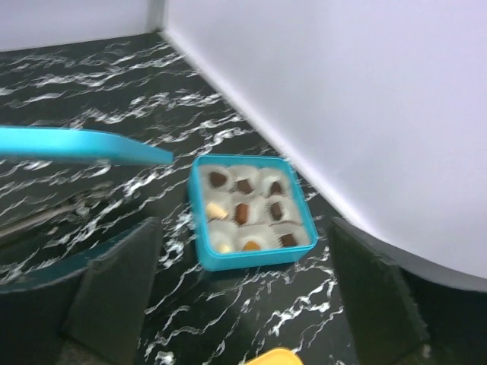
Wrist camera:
Work out how far the gripper fingertips are from the blue box at (251,258). I need it in cm. Return JSON.
Answer: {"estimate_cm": 31.2}
